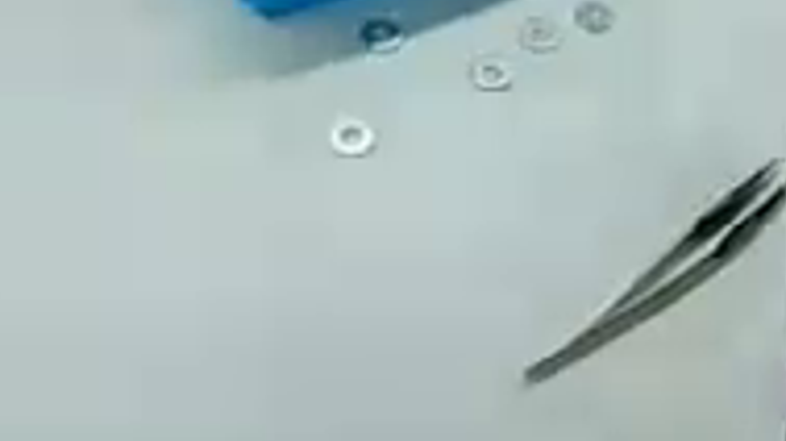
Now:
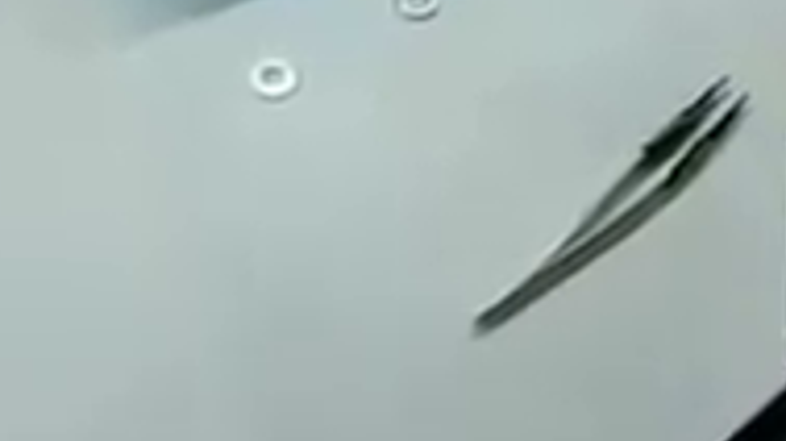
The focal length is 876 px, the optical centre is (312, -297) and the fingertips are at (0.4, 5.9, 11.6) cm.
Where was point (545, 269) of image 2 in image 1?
[593, 329]
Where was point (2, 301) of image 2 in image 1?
[69, 332]
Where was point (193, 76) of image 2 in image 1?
[274, 133]
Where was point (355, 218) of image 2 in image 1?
[418, 274]
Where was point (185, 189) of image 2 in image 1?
[259, 238]
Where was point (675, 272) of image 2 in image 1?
[718, 336]
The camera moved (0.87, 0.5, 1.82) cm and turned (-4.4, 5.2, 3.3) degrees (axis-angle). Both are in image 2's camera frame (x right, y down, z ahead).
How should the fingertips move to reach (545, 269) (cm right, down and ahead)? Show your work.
Match in image 1: (593, 329)
Lens distortion: too large to triangulate
Depth ≈ 20.9 cm
Right of the camera ≈ 6.7 cm
Down from the camera ≈ 16.4 cm
Offset = (right, down, depth) - fingertips = (6.7, 16.4, 20.9) - (0.4, 5.9, 11.6) = (6.3, 10.5, 9.3) cm
Between the fingers? no
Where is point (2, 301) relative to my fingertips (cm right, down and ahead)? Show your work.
Match in image 1: (69, 332)
Lens distortion: too large to triangulate
Depth ≈ 19.6 cm
Right of the camera ≈ -8.9 cm
Down from the camera ≈ 17.1 cm
Offset = (right, down, depth) - fingertips = (-8.9, 17.1, 19.6) - (0.4, 5.9, 11.6) = (-9.3, 11.2, 8.0) cm
Between the fingers? no
